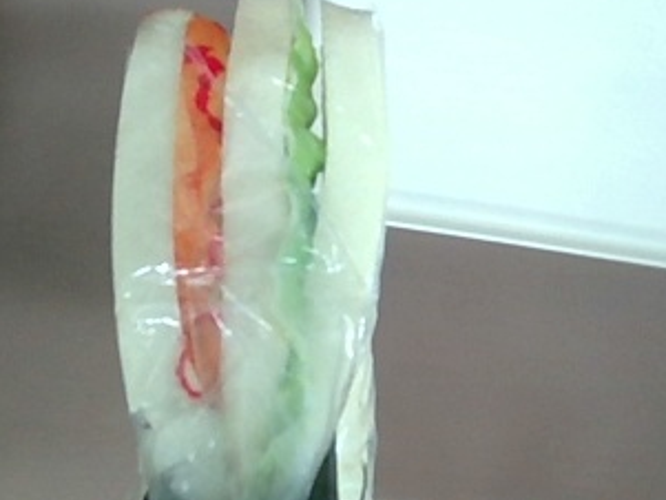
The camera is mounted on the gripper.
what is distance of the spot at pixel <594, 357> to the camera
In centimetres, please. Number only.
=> 54
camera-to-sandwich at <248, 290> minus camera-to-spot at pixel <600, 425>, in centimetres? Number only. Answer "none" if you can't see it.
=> -43
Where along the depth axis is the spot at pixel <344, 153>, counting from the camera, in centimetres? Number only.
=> 14
